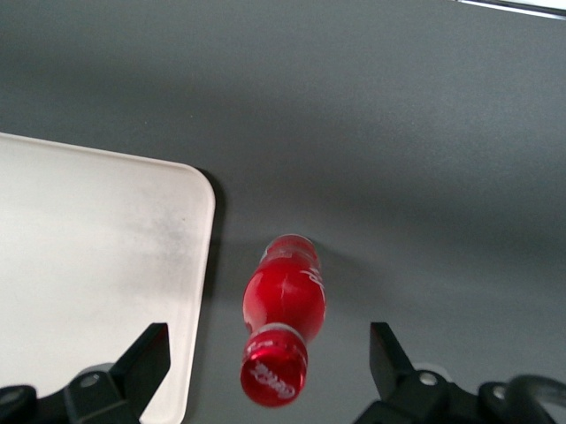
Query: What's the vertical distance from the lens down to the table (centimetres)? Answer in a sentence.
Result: The camera is 31.0 cm above the table.
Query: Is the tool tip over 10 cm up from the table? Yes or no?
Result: Yes
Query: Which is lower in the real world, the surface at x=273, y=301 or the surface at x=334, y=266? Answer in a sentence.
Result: The one that's lower is the surface at x=334, y=266.
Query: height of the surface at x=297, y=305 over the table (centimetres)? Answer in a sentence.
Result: Measured up from the table, the surface at x=297, y=305 is at 13.7 cm.
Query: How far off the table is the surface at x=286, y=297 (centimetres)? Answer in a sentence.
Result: Measured up from the table, the surface at x=286, y=297 is at 13.5 cm.
